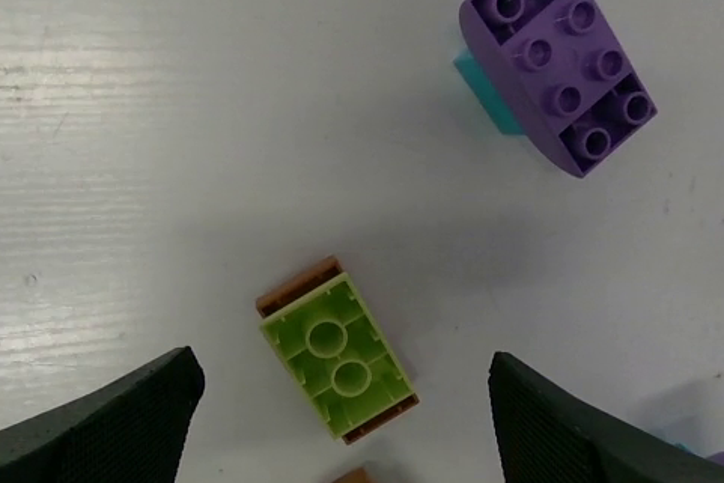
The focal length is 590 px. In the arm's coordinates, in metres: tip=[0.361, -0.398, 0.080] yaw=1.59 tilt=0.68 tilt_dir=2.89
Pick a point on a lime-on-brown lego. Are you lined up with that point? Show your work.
Lime-on-brown lego: at (334, 351)
Spot straight below the gripper: (322, 322)
Error right in the image ≈ 0.004 m
Error up in the image ≈ -0.009 m
Image right, in the arm's axes = (cos(yaw), sin(yaw)) = (cos(1.59), sin(1.59)) = (-0.019, 1.000)
Image up, in the arm's axes = (-sin(yaw), cos(yaw)) = (-1.000, -0.019)
Move = error right * image right + error up * image up = 0.004 * (-0.019, 1.000) + (-0.009) * (-1.000, -0.019) = (0.009, 0.004) m
New position = tip + move = (0.361, -0.398) + (0.009, 0.004) = (0.370, -0.394) m
Length of the move = sqrt(0.009^2 + 0.004^2) = 0.010 m
Lined up (within 0.02 m)? 0.010 < 0.02, so yes
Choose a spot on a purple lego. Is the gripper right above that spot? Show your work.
Purple lego: at (557, 51)
Spot straight below the gripper: (322, 322)
Error right in the image ≈ 0.066 m
Error up in the image ≈ 0.080 m
Image right, in the arm's axes = (cos(yaw), sin(yaw)) = (cos(1.59), sin(1.59)) = (-0.019, 1.000)
Image up, in the arm's axes = (-sin(yaw), cos(yaw)) = (-1.000, -0.019)
Move = error right * image right + error up * image up = 0.066 * (-0.019, 1.000) + 0.080 * (-1.000, -0.019) = (-0.081, 0.064) m
New position = tip + move = (0.361, -0.398) + (-0.081, 0.064) = (0.280, -0.334) m
Length of the move = sqrt((-0.081)^2 + 0.064^2) = 0.103 m
Lined up (within 0.02 m)? 0.103 >= 0.02, so no
